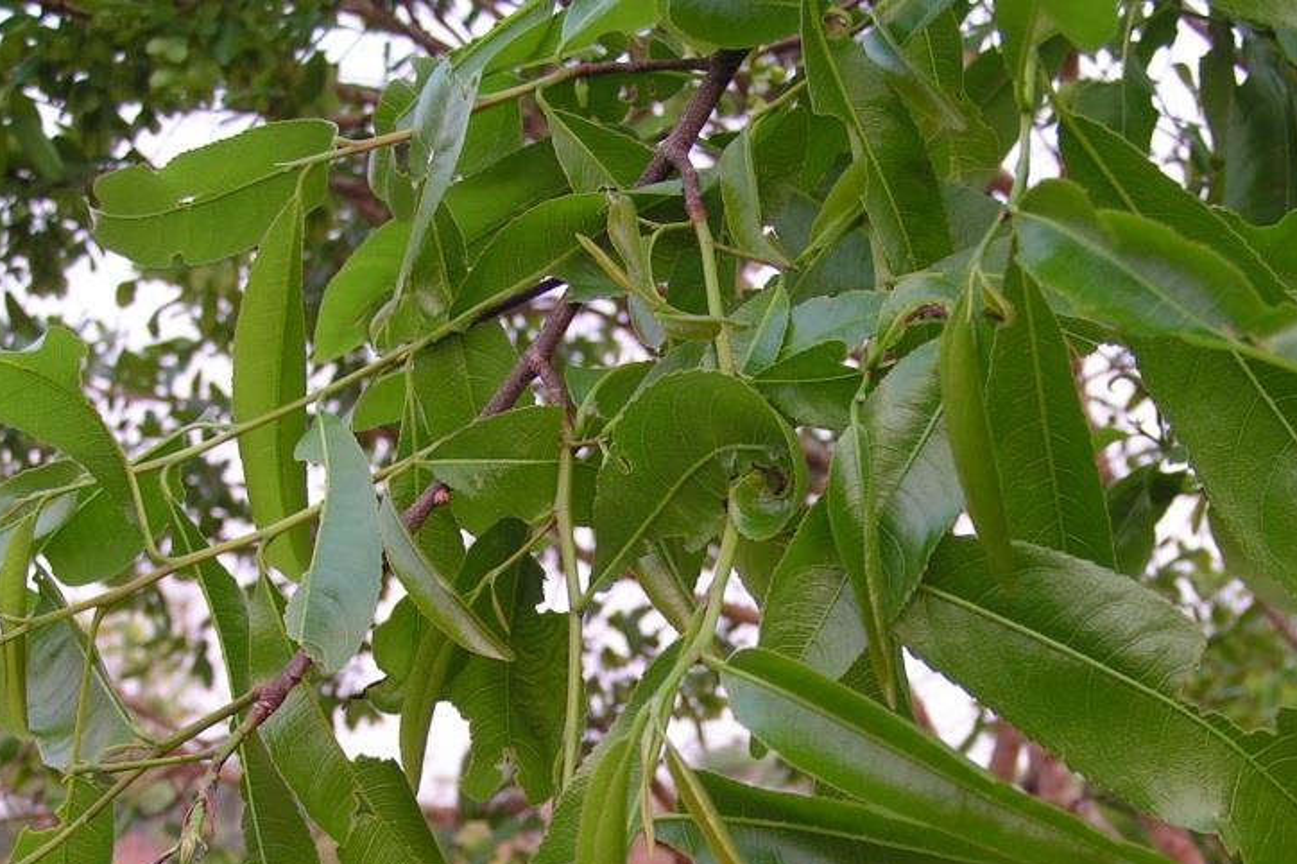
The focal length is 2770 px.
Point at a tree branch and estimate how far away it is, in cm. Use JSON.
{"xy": [540, 348], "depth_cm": 79.9}
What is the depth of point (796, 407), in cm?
75.2
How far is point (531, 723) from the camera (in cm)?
86.9
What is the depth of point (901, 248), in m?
0.77
